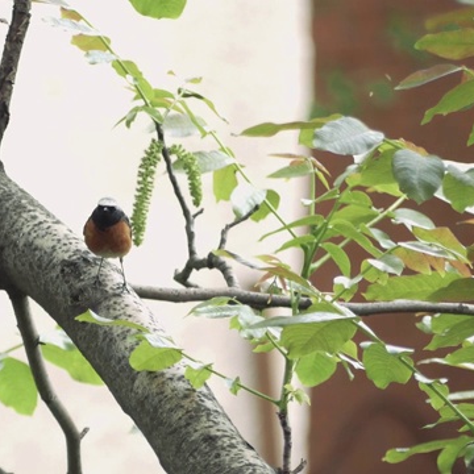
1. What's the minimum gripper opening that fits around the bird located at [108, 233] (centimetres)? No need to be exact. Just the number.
5
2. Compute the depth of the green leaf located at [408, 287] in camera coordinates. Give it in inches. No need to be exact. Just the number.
66
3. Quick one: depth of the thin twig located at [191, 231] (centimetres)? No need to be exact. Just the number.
186
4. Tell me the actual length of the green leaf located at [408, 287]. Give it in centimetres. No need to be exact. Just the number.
10
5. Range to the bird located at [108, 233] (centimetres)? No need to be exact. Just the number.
165
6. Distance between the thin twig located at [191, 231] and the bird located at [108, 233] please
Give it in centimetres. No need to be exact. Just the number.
23
